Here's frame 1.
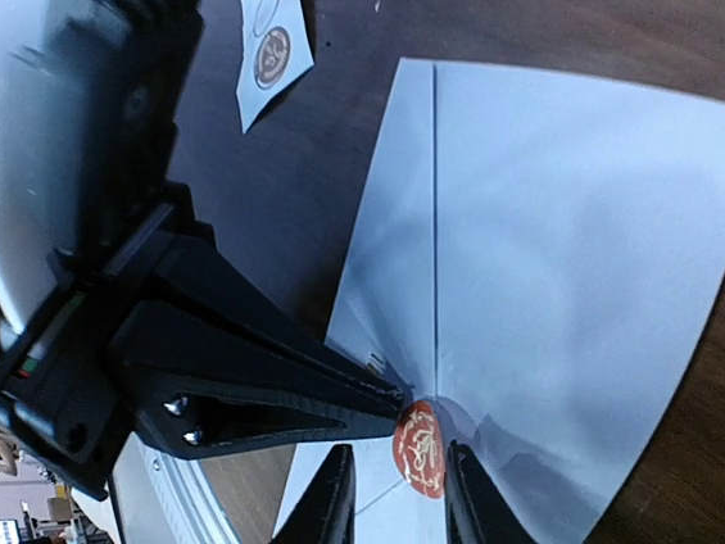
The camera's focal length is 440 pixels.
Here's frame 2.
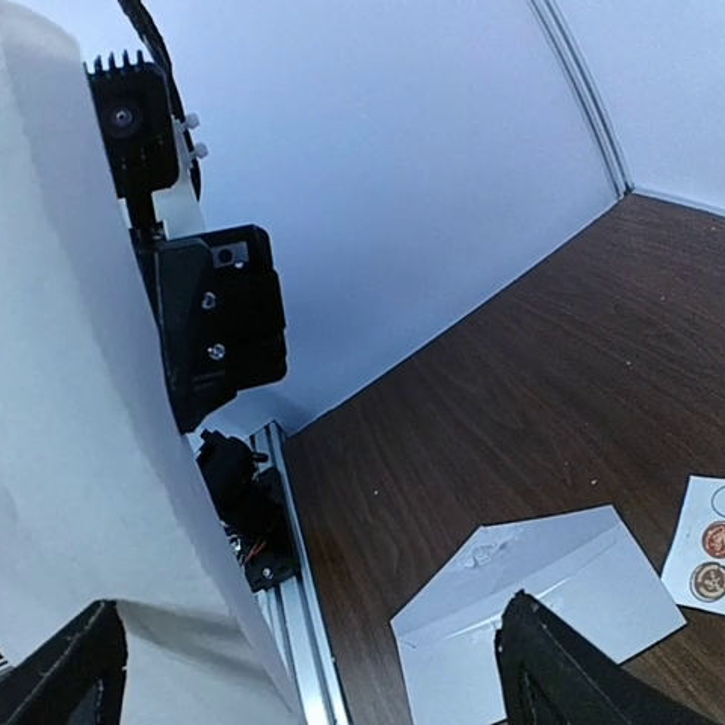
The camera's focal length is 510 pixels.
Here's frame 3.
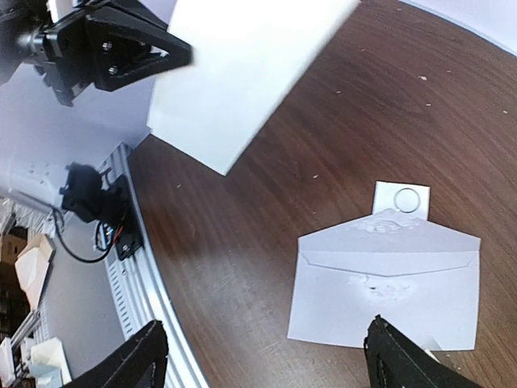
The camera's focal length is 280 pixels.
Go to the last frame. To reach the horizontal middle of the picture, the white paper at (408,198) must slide left.
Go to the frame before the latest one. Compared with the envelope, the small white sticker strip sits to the right in the photo.
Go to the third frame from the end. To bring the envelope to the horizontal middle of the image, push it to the left.
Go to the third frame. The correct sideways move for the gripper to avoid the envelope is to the left.
